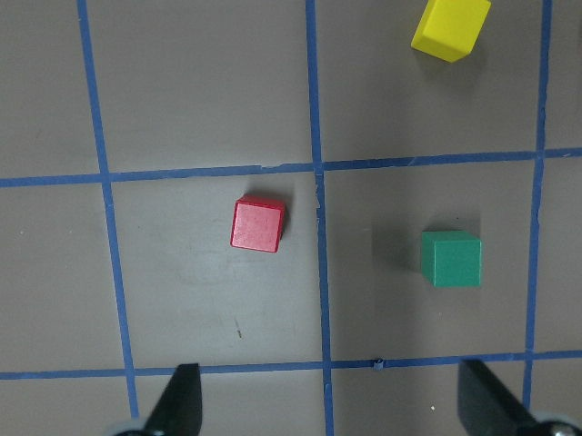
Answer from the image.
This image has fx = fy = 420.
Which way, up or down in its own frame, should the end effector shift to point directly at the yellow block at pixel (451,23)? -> Move up.
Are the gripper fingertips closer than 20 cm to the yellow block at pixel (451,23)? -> no
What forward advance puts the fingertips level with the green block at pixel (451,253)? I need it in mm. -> About 266 mm, forward only.
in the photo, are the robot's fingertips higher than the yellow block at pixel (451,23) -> No.
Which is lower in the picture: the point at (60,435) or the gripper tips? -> In the picture, the point at (60,435) appears lower than the gripper tips.
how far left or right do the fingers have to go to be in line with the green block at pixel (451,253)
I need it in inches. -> Should be 5.7 in right.
